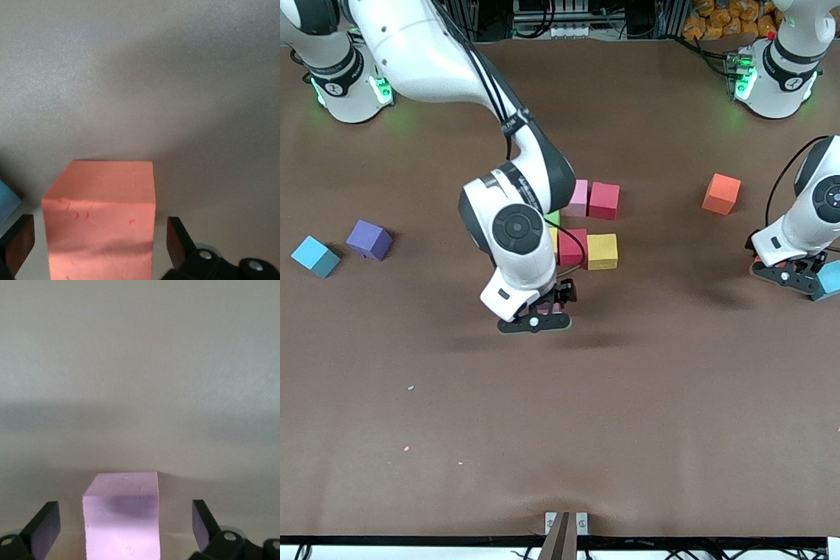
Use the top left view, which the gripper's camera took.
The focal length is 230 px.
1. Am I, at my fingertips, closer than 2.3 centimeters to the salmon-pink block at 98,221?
Nope
